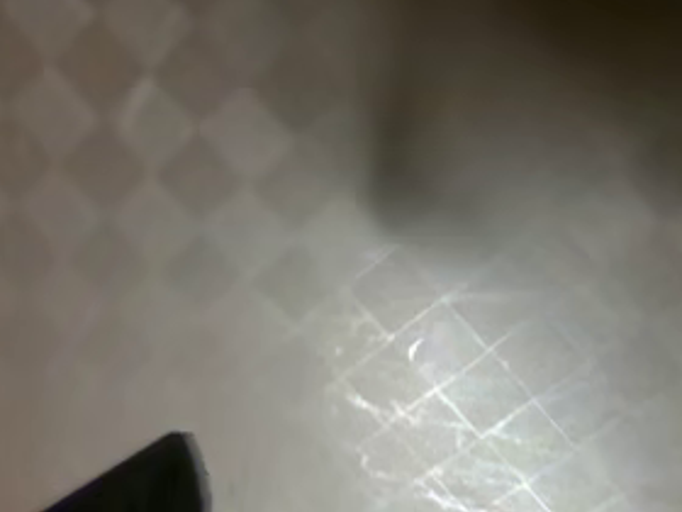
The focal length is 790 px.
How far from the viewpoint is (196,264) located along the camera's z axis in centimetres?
15.3

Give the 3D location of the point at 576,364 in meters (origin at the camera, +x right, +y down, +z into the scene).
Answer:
(0.042, 0.020, 0.138)

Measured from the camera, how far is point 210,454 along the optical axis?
0.166 metres

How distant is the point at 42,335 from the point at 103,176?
3.6 cm

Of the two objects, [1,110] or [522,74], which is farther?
[1,110]

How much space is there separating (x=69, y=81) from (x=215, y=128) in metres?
0.027

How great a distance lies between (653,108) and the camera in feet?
0.395

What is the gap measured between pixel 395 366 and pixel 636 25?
0.074 metres

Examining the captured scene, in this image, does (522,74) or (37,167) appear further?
(37,167)

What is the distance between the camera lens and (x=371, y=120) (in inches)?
5.32

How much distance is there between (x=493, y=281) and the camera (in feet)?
0.452

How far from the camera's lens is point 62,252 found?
16.0cm

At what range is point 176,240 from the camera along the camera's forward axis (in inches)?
6.01

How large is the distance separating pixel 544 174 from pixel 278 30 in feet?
0.166

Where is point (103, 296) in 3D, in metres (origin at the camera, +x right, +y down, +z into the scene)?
(-0.043, 0.007, 0.161)

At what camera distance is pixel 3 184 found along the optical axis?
0.522 feet

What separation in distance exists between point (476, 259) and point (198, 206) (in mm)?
51

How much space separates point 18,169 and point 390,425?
83 mm

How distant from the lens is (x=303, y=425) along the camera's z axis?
15.8 centimetres

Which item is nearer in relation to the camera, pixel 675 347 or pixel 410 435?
pixel 675 347

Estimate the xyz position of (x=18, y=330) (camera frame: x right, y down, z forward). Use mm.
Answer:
(-60, 14, 169)
